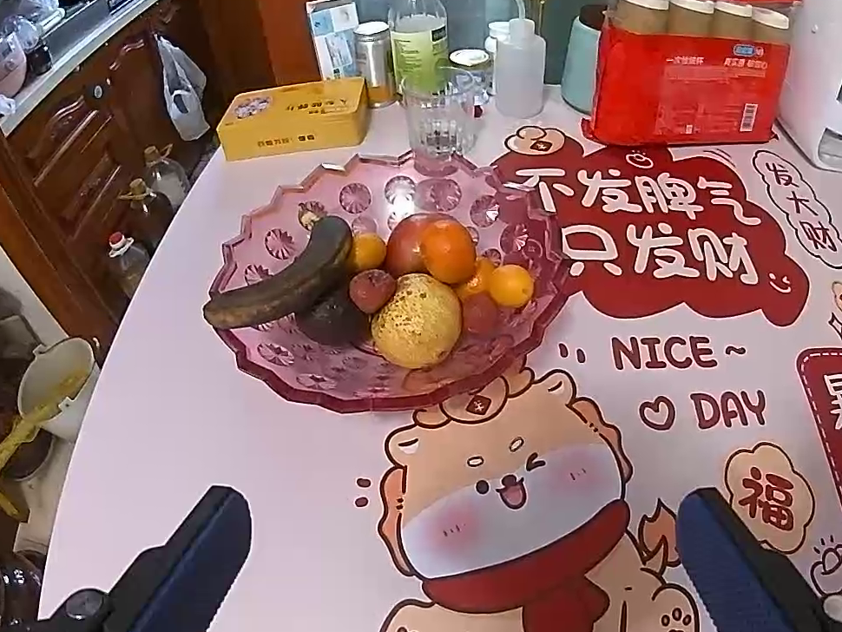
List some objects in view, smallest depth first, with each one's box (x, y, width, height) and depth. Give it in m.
dark banana: [204, 215, 148, 114], 0.361 m
yellow round fruit: [372, 273, 90, 97], 0.366 m
orange fruit: [419, 218, 58, 68], 0.376 m
orange fruit: [488, 265, 47, 43], 0.385 m
yellow round fruit: [350, 234, 36, 39], 0.408 m
pink glass fruit bowl: [210, 153, 359, 260], 0.450 m
clear drinking glass: [400, 67, 82, 90], 0.571 m
yellow box: [217, 77, 153, 83], 0.577 m
white plastic squeeze bottle: [494, 17, 52, 101], 0.580 m
white bucket: [17, 338, 82, 104], 1.149 m

